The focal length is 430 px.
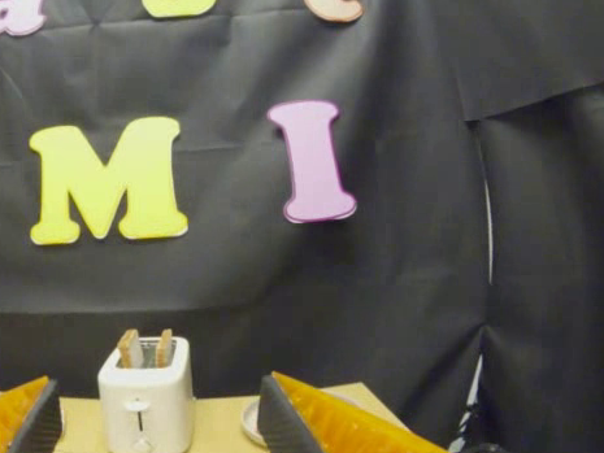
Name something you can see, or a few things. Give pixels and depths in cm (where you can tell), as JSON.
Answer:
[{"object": "small plate", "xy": [251, 421]}, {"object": "white toaster", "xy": [147, 401], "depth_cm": 49.3}]

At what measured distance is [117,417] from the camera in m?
0.483

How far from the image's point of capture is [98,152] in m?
0.843

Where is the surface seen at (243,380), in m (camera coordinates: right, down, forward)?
(-0.111, 0.397, 0.886)

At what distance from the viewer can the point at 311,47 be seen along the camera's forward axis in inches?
38.62

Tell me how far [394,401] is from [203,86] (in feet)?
3.267

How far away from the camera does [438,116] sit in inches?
39.97

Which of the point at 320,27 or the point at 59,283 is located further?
the point at 320,27

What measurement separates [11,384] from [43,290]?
289mm

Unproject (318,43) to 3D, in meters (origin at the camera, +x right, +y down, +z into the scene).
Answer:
(0.078, -0.523, 0.986)

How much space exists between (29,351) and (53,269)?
23.2 cm

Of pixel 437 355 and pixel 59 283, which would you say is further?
pixel 437 355

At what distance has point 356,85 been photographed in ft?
3.181

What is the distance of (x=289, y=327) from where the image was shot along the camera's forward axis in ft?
2.992

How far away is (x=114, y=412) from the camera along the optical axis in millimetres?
484

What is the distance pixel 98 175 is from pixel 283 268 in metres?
0.479

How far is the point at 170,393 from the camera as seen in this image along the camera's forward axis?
51.0 cm
